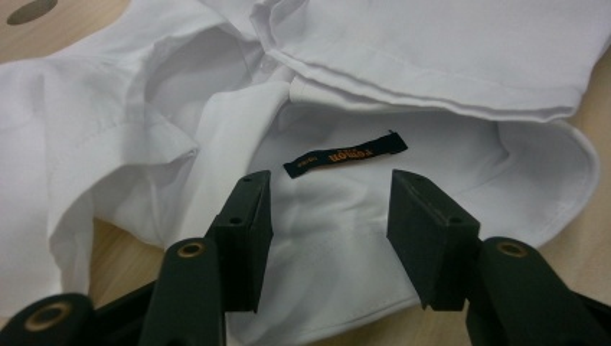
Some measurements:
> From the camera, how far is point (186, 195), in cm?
About 10 cm from the camera.
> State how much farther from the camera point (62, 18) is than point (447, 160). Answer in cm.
It's 17 cm farther away.
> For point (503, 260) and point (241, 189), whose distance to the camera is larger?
Point (241, 189), by depth.
